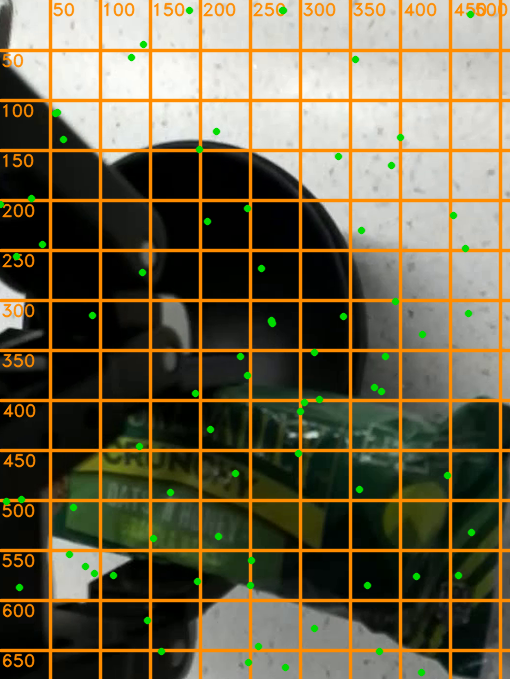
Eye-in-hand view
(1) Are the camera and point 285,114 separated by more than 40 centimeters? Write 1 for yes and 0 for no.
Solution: 0
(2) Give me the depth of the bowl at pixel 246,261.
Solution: 23.1 centimeters
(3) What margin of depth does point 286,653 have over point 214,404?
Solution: 12.5 centimeters
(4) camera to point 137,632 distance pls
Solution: 11.6 centimeters
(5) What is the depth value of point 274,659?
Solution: 27.2 centimeters
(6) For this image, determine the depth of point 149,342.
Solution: 12.3 centimeters
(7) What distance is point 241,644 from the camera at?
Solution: 27.8 centimeters
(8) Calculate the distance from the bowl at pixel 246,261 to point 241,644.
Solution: 15.1 centimeters
